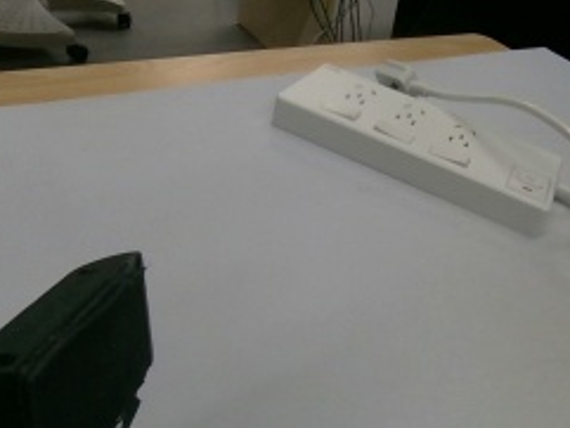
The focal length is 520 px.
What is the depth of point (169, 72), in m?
0.483
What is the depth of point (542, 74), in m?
0.596
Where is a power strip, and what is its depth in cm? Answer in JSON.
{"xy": [486, 171], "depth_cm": 36.1}
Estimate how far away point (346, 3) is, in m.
1.724
